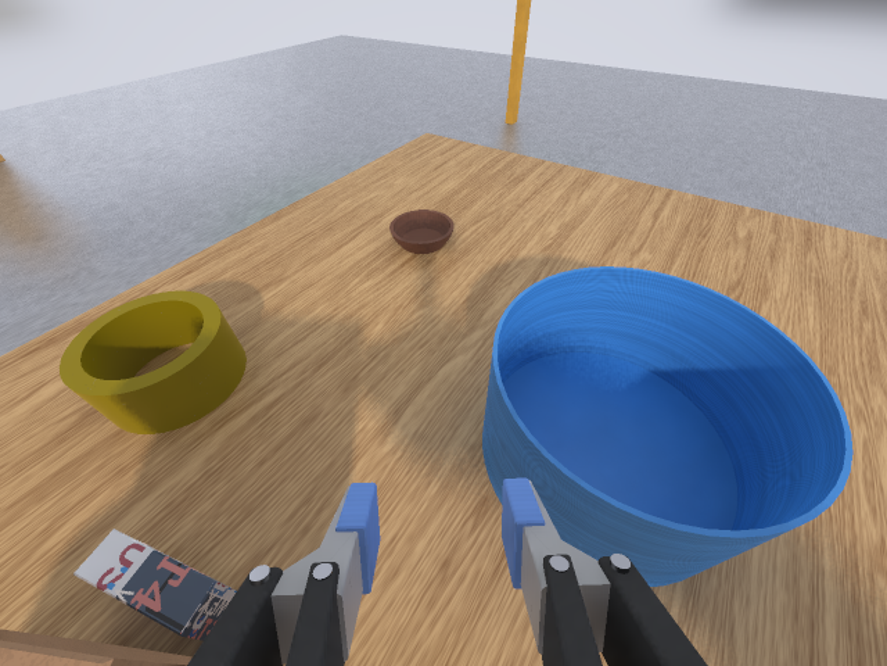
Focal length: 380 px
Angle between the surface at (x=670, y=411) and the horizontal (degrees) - 0 degrees
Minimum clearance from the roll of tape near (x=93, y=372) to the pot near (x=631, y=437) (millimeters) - 192 mm
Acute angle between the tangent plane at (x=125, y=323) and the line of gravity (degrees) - 0 degrees
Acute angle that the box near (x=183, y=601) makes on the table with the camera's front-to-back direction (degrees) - 69 degrees
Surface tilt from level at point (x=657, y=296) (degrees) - 90 degrees
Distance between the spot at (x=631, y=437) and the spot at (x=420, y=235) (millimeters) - 299 mm
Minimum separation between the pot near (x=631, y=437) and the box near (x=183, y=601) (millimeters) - 148 mm
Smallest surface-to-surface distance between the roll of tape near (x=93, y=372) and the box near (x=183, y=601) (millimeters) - 76 mm
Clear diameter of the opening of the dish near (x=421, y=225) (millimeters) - 63 mm
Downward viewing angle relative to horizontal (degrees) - 46 degrees
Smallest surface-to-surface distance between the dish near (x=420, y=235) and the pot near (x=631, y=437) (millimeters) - 169 mm
